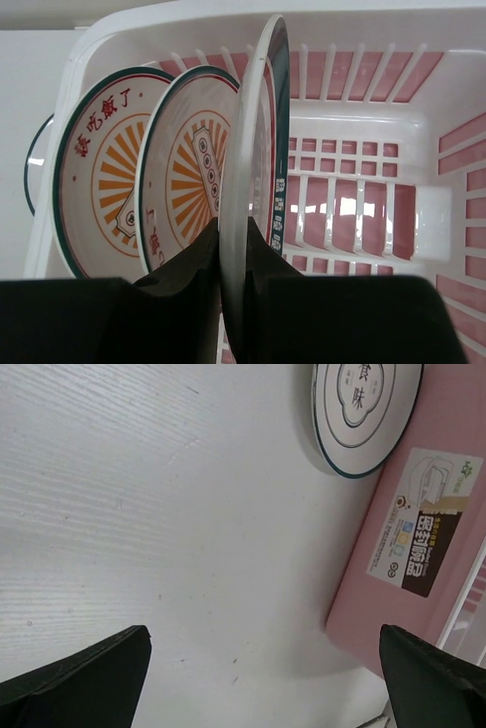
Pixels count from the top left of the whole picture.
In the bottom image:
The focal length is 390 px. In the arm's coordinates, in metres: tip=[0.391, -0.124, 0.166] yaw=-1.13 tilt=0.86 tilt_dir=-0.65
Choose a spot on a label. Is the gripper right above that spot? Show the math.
Label: pixel (427, 526)
Going straight down, the gripper lands at: (94, 534)
Gap right in the image ≈ 0.306 m
Gap up in the image ≈ -0.061 m, ignoring height (the point only appears above the landing spot because of the viewpoint)
Image right, in the arm's axes = (cos(yaw), sin(yaw)) = (cos(-1.13), sin(-1.13)) = (0.427, -0.904)
Image up, in the arm's axes = (-sin(yaw), cos(yaw)) = (0.904, 0.427)
Move = gap right × image right + gap up × image up = 0.306 × (0.427, -0.904) + (-0.061) × (0.904, 0.427) = (0.076, -0.303) m
Target = tip + move = (0.391, -0.124) + (0.076, -0.303) = (0.467, -0.427) m
Distance to move = √(0.076² + (-0.303)²) = 0.312 m
Lined up (within 0.02 m)? 0.312 ≥ 0.02, so no
